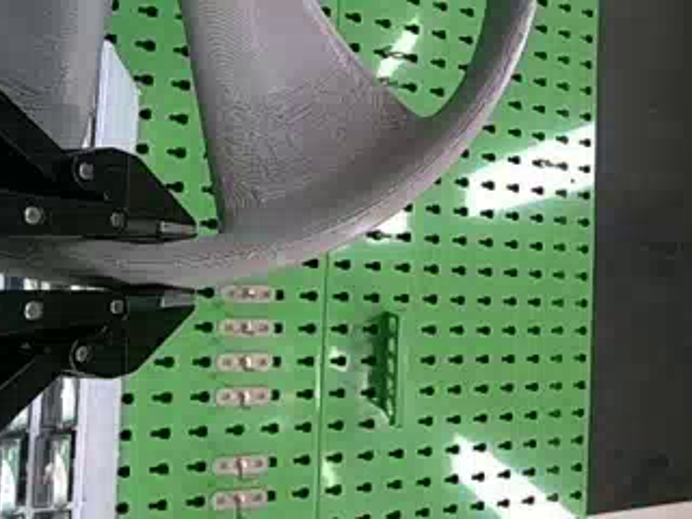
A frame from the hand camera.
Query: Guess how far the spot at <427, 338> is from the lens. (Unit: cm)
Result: roughly 74.7 centimeters
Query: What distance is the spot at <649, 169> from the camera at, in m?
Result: roughly 0.920 meters
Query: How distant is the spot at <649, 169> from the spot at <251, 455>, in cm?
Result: roughly 93.1 centimeters
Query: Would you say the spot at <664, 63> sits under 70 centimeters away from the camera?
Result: no
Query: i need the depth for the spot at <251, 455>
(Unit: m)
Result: roughly 0.686 meters
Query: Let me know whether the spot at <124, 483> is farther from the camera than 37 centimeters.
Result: yes
